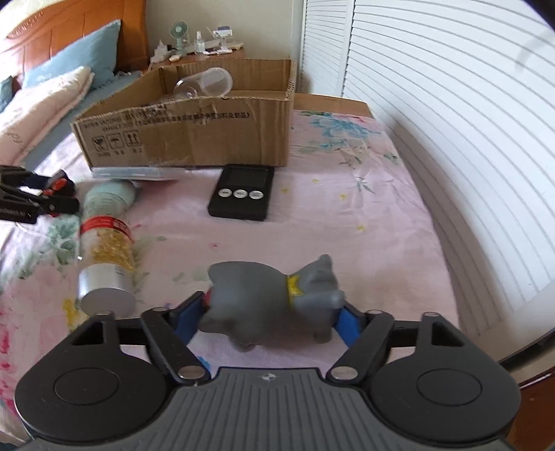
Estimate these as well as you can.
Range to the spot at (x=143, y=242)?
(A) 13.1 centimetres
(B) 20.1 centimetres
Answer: (B)
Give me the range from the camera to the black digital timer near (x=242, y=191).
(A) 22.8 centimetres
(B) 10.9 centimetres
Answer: (A)
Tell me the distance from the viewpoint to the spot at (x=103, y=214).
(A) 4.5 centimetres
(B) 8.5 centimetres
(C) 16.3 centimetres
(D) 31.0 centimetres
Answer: (C)
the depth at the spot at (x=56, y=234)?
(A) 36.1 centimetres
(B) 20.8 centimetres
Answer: (B)
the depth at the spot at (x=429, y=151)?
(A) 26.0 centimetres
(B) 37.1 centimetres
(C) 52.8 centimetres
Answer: (B)
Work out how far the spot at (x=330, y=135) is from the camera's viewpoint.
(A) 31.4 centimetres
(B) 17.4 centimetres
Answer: (A)
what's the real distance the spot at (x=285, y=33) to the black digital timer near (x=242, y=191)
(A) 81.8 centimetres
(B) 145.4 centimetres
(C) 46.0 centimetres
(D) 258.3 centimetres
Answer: (B)
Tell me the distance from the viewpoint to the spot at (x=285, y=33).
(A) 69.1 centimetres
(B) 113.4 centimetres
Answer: (B)
